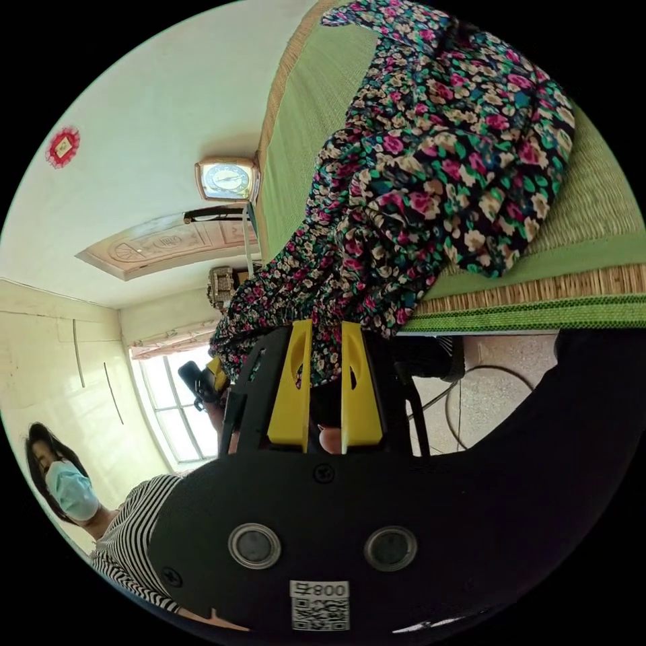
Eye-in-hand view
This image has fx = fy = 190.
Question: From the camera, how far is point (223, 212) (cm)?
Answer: It's 110.4 cm away.

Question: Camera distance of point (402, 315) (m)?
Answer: Roughly 0.159 m.

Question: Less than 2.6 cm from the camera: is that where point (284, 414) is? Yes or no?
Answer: No

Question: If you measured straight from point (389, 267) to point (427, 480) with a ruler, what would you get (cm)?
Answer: The distance is about 14.4 cm.

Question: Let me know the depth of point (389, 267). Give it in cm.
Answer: 14.6 cm.

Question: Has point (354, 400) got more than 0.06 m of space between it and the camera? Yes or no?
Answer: Yes

